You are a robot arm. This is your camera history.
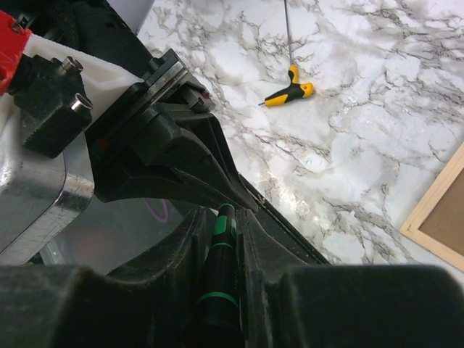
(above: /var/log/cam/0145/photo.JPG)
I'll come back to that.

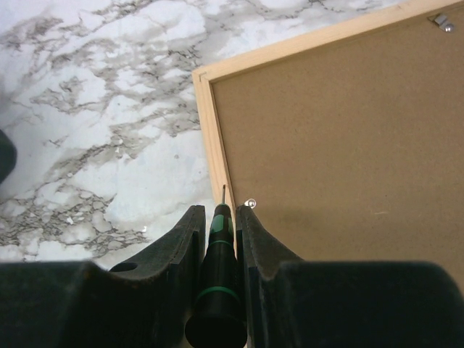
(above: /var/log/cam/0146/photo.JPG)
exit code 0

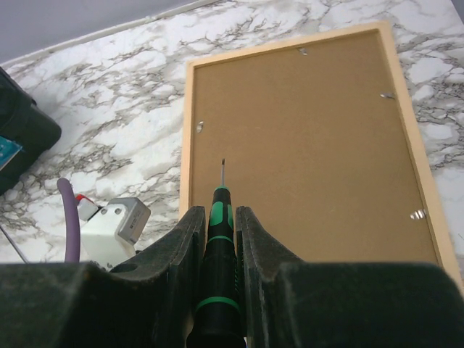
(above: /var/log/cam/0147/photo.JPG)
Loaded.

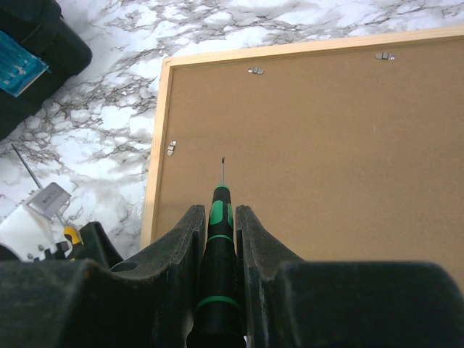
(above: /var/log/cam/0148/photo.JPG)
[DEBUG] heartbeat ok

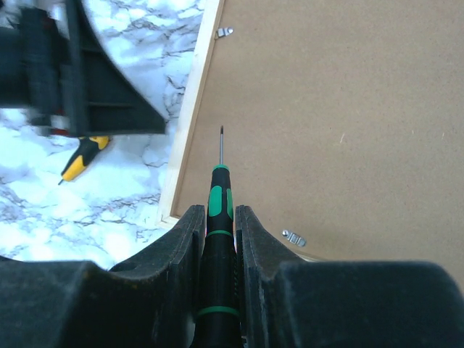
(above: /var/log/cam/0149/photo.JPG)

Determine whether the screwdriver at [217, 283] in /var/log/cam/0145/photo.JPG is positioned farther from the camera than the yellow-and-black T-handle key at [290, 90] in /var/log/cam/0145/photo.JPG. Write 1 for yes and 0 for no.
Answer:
0
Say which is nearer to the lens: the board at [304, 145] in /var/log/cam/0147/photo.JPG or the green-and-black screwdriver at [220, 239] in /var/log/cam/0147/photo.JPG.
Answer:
The green-and-black screwdriver
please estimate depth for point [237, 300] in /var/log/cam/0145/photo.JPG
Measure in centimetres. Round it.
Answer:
10 centimetres
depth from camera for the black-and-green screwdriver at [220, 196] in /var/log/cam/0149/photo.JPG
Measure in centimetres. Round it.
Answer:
14 centimetres
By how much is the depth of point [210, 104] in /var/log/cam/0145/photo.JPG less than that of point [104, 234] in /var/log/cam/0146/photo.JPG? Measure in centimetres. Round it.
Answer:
8 centimetres
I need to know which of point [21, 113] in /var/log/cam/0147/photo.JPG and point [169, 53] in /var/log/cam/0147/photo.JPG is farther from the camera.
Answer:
Point [169, 53] in /var/log/cam/0147/photo.JPG
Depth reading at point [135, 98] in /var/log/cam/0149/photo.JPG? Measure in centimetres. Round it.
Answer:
24 centimetres
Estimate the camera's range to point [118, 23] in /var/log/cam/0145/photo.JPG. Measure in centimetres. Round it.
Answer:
15 centimetres
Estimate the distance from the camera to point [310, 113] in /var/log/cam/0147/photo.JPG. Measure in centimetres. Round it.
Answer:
43 centimetres
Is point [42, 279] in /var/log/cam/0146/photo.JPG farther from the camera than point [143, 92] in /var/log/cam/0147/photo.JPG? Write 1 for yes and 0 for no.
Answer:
0
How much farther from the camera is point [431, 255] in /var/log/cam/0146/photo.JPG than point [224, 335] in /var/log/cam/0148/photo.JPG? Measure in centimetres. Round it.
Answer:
12 centimetres
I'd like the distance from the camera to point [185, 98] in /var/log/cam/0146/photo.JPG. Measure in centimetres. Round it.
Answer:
27 centimetres
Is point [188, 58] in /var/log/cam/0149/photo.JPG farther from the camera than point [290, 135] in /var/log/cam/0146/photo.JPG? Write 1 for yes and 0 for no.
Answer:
1
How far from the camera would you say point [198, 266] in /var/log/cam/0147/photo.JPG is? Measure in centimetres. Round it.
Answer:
7 centimetres
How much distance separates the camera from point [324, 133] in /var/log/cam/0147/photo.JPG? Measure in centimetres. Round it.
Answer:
41 centimetres
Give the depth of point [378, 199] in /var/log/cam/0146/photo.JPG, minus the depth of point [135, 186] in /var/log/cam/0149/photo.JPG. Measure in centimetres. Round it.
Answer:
-11 centimetres
